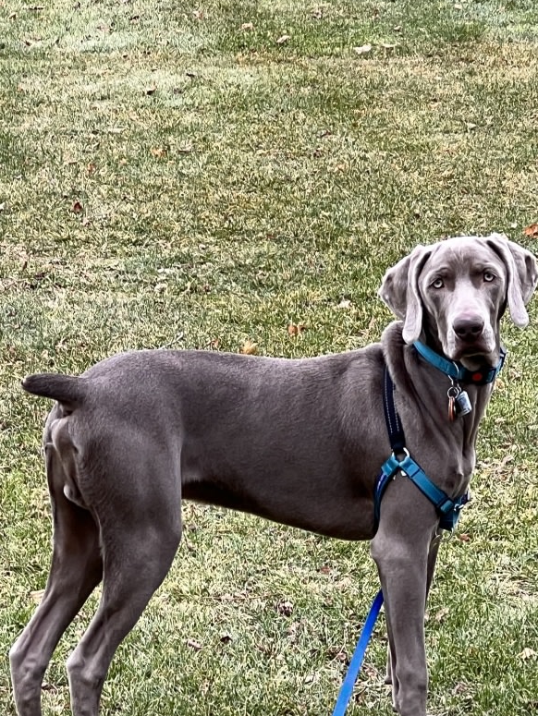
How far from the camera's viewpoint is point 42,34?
51.9 feet

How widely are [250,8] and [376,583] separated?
12283 millimetres

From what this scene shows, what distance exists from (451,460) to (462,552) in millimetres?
1851

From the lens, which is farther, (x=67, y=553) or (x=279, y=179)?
(x=279, y=179)

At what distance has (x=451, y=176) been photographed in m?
11.5

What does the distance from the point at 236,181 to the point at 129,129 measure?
2008 millimetres

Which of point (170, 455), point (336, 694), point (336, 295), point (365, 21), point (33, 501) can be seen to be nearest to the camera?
point (170, 455)

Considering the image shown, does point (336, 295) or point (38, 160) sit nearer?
point (336, 295)

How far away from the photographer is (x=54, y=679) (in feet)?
16.0

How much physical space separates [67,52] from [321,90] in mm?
3744

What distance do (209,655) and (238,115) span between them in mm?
9039

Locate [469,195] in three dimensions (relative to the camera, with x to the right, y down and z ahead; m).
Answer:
(1.91, -1.55, 11.07)

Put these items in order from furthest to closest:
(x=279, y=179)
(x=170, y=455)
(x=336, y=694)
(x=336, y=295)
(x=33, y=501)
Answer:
(x=279, y=179), (x=336, y=295), (x=33, y=501), (x=336, y=694), (x=170, y=455)

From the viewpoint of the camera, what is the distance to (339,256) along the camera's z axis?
984 cm

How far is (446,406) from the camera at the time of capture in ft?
14.2

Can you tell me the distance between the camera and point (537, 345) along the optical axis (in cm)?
824

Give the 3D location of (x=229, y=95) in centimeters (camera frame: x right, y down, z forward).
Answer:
(-47, -310, 1371)

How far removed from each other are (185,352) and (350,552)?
206 centimetres

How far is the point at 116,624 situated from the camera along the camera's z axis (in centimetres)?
408

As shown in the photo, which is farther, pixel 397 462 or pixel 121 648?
pixel 121 648

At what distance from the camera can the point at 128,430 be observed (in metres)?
4.07

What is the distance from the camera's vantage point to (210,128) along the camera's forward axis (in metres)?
12.9

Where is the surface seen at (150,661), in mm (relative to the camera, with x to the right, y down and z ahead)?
(-527, 1347, 5059)
